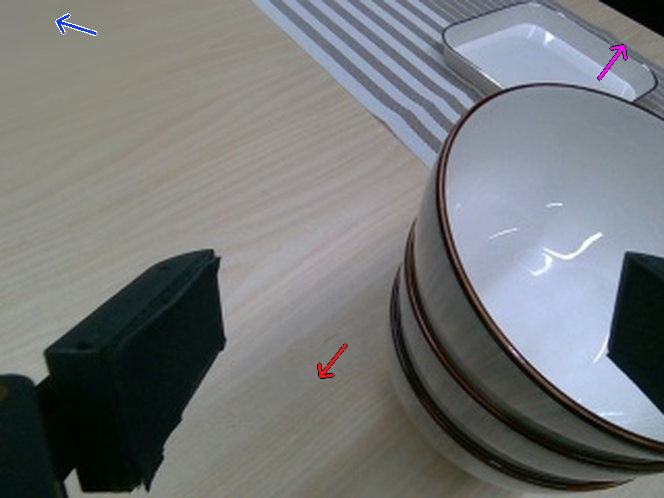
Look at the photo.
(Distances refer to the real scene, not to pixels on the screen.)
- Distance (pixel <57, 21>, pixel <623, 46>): 507 mm.
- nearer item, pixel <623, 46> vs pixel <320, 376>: Pixel <320, 376>.
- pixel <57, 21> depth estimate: 364 mm.
